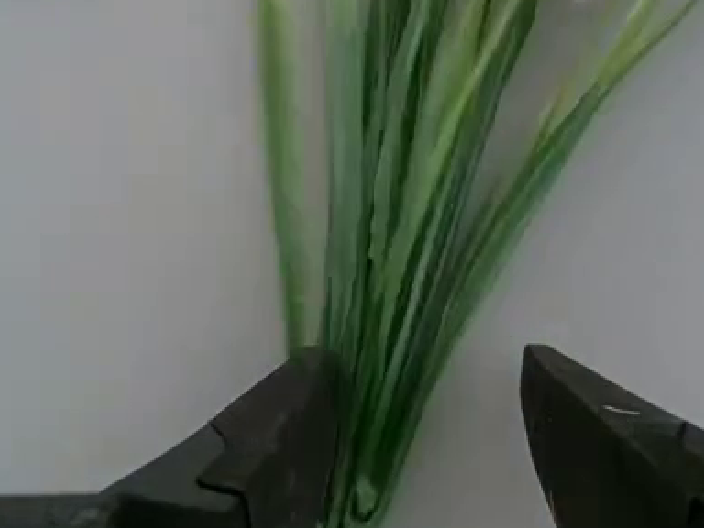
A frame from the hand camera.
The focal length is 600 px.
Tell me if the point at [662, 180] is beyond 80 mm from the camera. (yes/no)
Yes

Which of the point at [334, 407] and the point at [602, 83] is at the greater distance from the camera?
The point at [602, 83]

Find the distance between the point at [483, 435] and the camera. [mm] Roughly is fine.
About 119 mm

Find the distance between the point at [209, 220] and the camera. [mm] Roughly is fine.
About 124 mm

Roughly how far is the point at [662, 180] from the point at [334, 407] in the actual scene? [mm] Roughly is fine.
About 87 mm

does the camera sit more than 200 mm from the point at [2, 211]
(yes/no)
No

